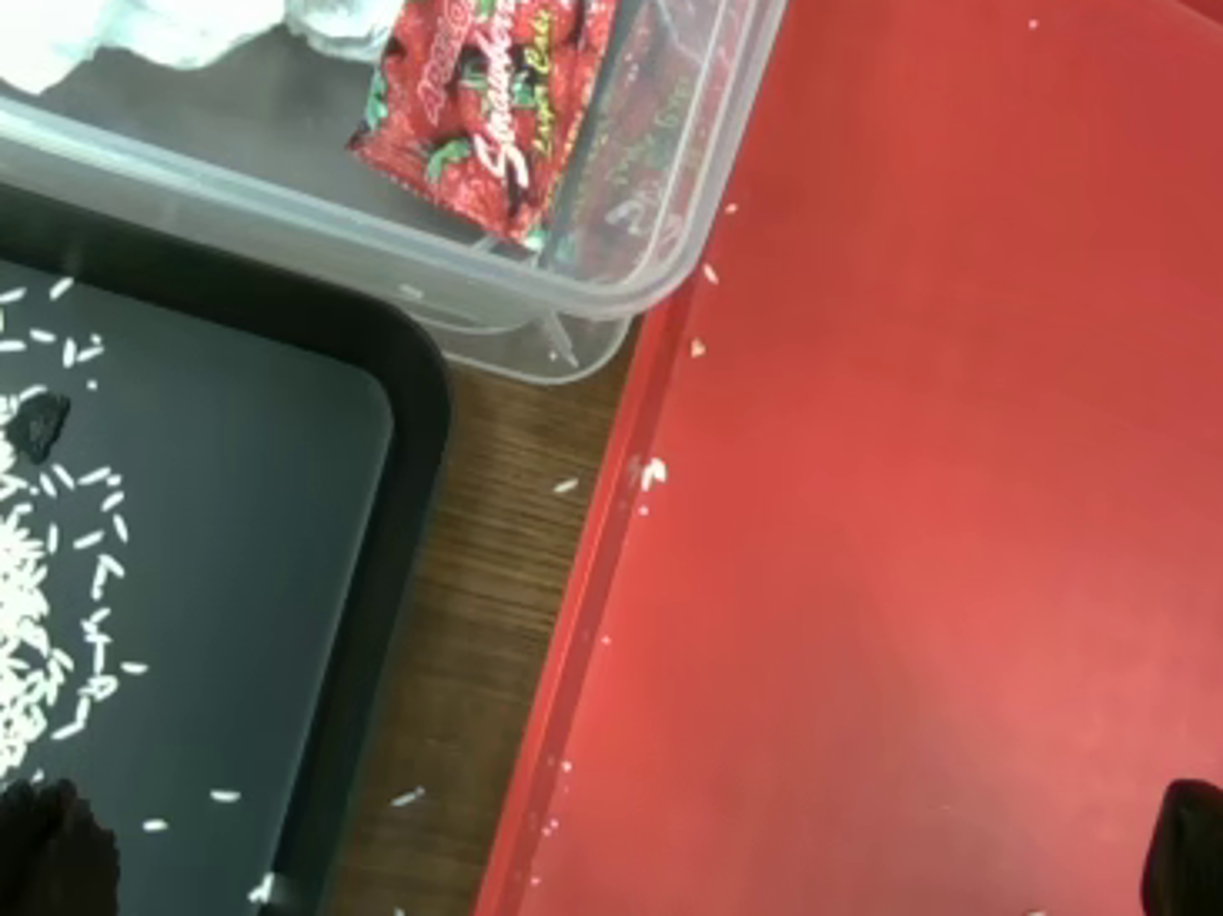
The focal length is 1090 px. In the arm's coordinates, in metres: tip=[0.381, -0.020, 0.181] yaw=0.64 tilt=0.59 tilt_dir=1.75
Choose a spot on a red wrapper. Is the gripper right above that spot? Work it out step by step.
Red wrapper: pixel (506, 18)
Where the gripper would land: (414, 631)
Offset right in the picture: about 0.017 m
Offset up in the picture: about 0.155 m
Picture right, in the arm's axes = (cos(yaw), sin(yaw)) = (cos(0.64), sin(0.64)) = (0.802, 0.597)
Picture up, in the arm's axes = (-sin(yaw), cos(yaw)) = (-0.597, 0.802)
Move = offset right * picture right + offset up * picture up = 0.017 * (0.802, 0.597) + 0.155 * (-0.597, 0.802) = (-0.079, 0.134) m
Goal = tip + move = (0.381, -0.020) + (-0.079, 0.134) = (0.302, 0.114) m
Distance to move = sqrt((-0.079)^2 + 0.134^2) = 0.156 m
Lined up (within 0.02 m)? 0.156 >= 0.02, so no
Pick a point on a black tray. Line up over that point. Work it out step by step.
Black tray: pixel (268, 412)
Where the gripper would land: (414, 631)
Offset right in the picture: about -0.037 m
Offset up in the picture: about 0.055 m
Picture right, in the arm's axes = (cos(yaw), sin(yaw)) = (cos(0.64), sin(0.64)) = (0.802, 0.597)
Picture up, in the arm's axes = (-sin(yaw), cos(yaw)) = (-0.597, 0.802)
Move = offset right * picture right + offset up * picture up = -0.037 * (0.802, 0.597) + 0.055 * (-0.597, 0.802) = (-0.063, 0.022) m
Goal = tip + move = (0.381, -0.020) + (-0.063, 0.022) = (0.318, 0.002) m
Distance to move = sqrt((-0.063)^2 + 0.022^2) = 0.067 m
Lined up already (within 0.02 m)? 0.067 >= 0.02, so no
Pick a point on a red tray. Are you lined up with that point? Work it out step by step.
Red tray: pixel (1024, 569)
Where the gripper would land: (414, 631)
Offset right in the picture: about 0.182 m
Offset up in the picture: about 0.015 m
Picture right, in the arm's axes = (cos(yaw), sin(yaw)) = (cos(0.64), sin(0.64)) = (0.802, 0.597)
Picture up, in the arm's axes = (-sin(yaw), cos(yaw)) = (-0.597, 0.802)
Move = offset right * picture right + offset up * picture up = 0.182 * (0.802, 0.597) + 0.015 * (-0.597, 0.802) = (0.137, 0.121) m
Goal = tip + move = (0.381, -0.020) + (0.137, 0.121) = (0.518, 0.101) m
Distance to move = sqrt(0.137^2 + 0.121^2) = 0.183 m
Lined up (within 0.02 m)? 0.183 >= 0.02, so no
